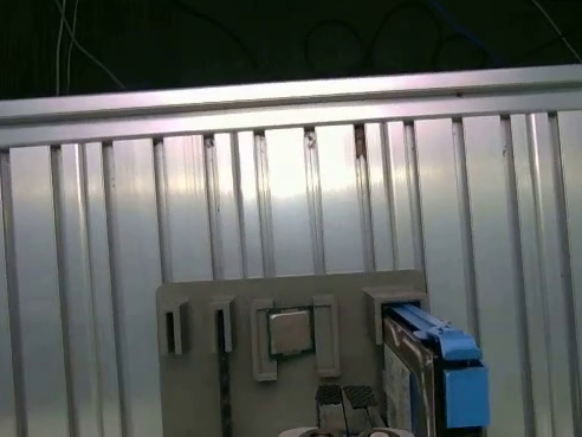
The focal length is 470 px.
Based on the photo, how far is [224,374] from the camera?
35.4 centimetres

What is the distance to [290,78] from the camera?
4.022 feet

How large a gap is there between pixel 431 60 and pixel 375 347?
1058mm

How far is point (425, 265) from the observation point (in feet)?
1.22

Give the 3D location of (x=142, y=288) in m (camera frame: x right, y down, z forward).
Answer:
(-0.116, 0.055, 0.372)

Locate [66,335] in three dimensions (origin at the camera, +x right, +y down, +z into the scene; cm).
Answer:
(-17.6, 9.2, 37.3)

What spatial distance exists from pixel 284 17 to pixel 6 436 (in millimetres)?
1123

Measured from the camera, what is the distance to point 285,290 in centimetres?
36.1

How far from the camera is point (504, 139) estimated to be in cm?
38.0

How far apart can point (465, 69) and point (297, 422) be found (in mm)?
1133

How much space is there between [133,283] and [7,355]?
11.2 cm

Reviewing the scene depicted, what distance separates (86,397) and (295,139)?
25.9 cm

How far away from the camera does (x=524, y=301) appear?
371mm

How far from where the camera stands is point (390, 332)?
302 mm

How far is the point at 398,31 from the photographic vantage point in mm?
1229

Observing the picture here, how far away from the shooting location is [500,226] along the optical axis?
0.37 metres

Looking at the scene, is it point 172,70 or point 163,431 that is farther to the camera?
point 172,70

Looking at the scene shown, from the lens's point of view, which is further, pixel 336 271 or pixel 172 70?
pixel 172 70

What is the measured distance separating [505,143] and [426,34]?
38.07 inches

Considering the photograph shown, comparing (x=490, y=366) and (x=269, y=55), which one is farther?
(x=269, y=55)

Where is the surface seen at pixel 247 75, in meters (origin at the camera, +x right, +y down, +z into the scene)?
(-0.111, -0.370, 1.225)
